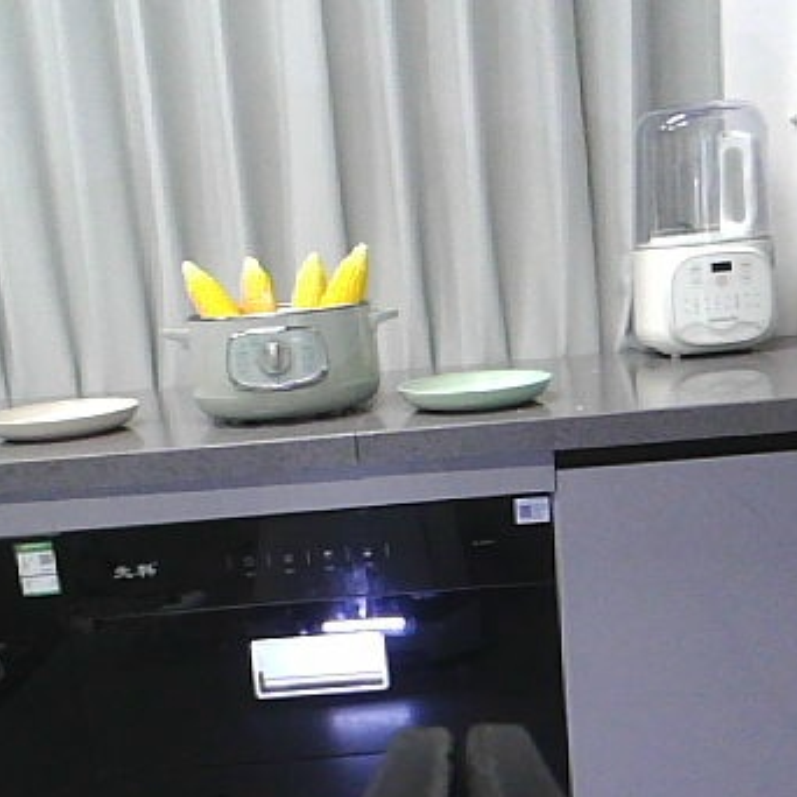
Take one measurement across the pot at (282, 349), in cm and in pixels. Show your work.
True size ≈ 12.7 cm
Edges: (279, 311), (289, 415)
Size in the image = √((289 - 279)² + (415 - 311)²) = 104 px
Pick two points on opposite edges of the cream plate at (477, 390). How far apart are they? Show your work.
True size ≈ 17.9 cm
Edges: (402, 396), (546, 385)
Size in the image = √((546 - 402)² + (396 - 385)²) = 144 px
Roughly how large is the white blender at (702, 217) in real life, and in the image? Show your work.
True size ≈ 36.2 cm
Edges: (702, 106), (702, 350)
Size in the image = 350 - 106 = 244 px
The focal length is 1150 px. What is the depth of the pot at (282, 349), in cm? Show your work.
Depth = focal length · true size / size in the image = 1150 · 12.7 / 104 = 140.4 cm
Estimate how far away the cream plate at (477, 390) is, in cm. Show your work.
Depth = focal length · true size / size in the image = 1150 · 17.9 / 144 = 143.0 cm
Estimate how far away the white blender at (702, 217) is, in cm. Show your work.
Depth = focal length · true size / size in the image = 1150 · 36.2 / 244 = 170.6 cm
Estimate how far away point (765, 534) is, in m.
1.376
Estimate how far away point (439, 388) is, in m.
1.484
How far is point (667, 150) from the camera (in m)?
1.804
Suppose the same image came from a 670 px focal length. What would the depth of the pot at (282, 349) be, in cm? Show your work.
Depth = focal length · true size / size in the image = 670 · 12.7 / 104 = 81.8 cm
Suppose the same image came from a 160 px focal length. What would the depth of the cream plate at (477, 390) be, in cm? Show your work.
Depth = focal length · true size / size in the image = 160 · 17.9 / 144 = 19.9 cm
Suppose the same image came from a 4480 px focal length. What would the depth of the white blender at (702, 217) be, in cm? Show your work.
Depth = focal length · true size / size in the image = 4480 · 36.2 / 244 = 664.7 cm
